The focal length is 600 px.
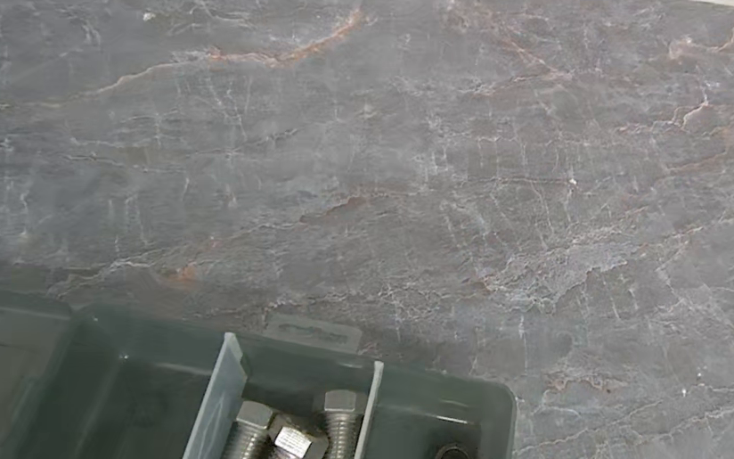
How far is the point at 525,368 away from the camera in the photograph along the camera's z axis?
33.0 centimetres

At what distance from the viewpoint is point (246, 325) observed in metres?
0.344

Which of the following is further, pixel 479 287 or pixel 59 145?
pixel 59 145

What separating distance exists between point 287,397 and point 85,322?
0.305ft

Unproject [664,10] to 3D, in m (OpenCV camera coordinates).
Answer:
(0.260, -0.181, 0.474)

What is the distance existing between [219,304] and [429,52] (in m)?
0.221

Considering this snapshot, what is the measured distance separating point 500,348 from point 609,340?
0.224ft

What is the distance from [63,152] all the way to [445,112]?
0.741 ft

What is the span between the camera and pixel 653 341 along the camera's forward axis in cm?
33.6

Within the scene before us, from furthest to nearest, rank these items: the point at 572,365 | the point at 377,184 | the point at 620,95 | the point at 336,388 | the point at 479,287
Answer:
the point at 620,95 → the point at 377,184 → the point at 479,287 → the point at 572,365 → the point at 336,388

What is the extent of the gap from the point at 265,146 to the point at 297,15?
110 mm

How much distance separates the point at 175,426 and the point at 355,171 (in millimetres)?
165

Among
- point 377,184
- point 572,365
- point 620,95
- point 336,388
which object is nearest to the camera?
point 336,388

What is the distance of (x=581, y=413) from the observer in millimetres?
318

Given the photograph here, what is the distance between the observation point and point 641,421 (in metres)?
0.315

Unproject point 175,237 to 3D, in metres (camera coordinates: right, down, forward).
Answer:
(-0.100, 0.004, 0.369)

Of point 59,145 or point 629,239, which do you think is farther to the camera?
point 59,145

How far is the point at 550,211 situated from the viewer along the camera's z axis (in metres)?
0.378

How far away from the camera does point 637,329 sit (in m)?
0.340

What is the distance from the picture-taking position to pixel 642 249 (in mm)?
365

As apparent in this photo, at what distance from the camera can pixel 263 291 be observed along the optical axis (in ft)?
1.156

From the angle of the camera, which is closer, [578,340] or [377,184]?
[578,340]

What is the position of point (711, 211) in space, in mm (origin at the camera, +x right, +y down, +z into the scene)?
(243, -12, 379)
